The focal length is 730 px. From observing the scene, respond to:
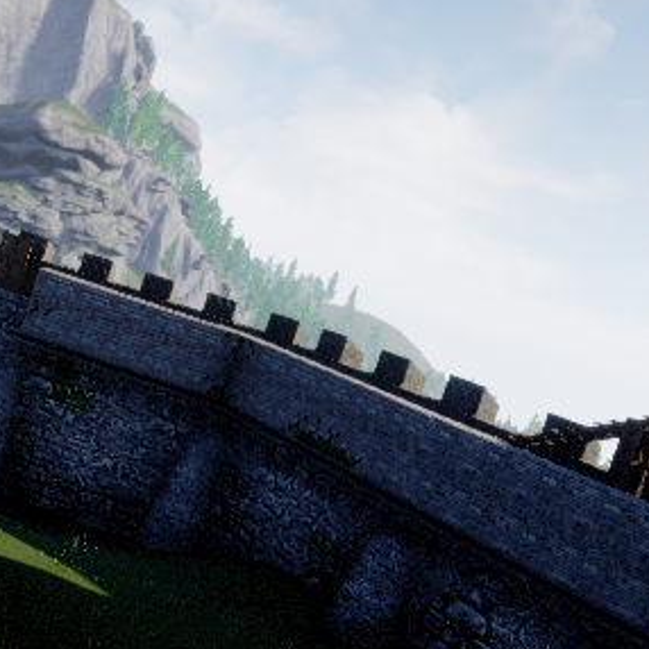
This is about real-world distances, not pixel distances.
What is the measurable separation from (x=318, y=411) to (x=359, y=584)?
542 centimetres

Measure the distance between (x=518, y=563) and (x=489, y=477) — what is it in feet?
7.19

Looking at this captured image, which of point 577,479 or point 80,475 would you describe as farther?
point 80,475

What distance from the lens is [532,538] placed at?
19296mm

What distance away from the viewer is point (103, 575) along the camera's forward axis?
64.8ft

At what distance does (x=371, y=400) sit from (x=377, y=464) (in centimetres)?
191

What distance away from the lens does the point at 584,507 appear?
18718 mm

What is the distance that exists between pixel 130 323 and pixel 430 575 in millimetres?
13328

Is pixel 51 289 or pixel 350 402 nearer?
pixel 350 402

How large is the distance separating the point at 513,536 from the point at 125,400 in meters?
14.4

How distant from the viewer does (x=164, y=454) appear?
89.4ft

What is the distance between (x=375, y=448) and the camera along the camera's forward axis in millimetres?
22452

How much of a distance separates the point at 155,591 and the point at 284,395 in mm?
7856

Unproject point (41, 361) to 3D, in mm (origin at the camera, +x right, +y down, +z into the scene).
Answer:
(-10943, 1470, 26640)

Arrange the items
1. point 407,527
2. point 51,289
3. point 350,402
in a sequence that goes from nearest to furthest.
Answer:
point 407,527 → point 350,402 → point 51,289

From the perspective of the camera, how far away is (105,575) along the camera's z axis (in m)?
19.8

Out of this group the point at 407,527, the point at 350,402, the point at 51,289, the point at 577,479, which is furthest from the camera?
the point at 51,289

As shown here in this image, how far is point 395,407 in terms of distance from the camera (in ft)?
73.1

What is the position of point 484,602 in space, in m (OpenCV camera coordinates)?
(4.01, 7.30, 20.23)

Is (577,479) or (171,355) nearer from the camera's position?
(577,479)

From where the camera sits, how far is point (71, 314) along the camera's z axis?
1030 inches

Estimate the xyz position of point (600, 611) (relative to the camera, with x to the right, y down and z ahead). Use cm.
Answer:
(612, 658, 1811)

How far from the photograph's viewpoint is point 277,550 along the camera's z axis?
80.7 ft
